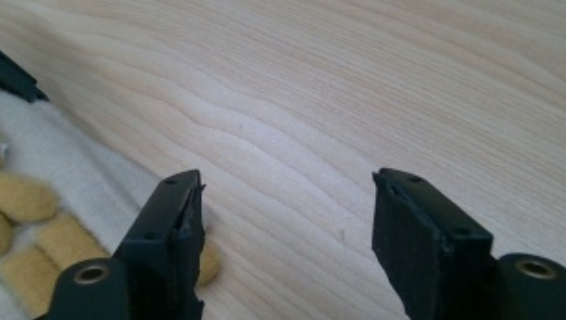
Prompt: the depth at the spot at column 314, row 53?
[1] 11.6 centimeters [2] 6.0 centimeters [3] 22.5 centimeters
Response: 3

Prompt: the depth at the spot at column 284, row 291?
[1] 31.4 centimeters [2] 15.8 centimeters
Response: 2

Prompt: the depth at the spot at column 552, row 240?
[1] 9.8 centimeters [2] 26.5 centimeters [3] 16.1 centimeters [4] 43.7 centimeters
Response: 3

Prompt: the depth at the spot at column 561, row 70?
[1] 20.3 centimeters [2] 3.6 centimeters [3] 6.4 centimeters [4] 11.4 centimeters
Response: 1

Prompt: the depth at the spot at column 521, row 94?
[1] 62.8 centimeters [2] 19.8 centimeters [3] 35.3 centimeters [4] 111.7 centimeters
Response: 2

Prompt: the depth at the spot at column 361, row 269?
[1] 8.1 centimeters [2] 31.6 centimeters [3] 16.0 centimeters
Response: 3

